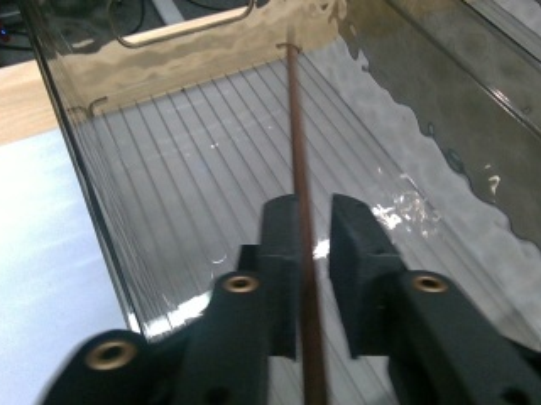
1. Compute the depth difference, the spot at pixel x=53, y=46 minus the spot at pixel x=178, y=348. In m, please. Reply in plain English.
Compared with the spot at pixel x=178, y=348, the spot at pixel x=53, y=46 is farther from the lens by 0.128 m.
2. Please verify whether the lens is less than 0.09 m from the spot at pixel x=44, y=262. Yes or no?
No
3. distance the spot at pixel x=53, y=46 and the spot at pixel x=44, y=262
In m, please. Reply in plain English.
The straight-line distance between the spot at pixel x=53, y=46 and the spot at pixel x=44, y=262 is 0.110 m.
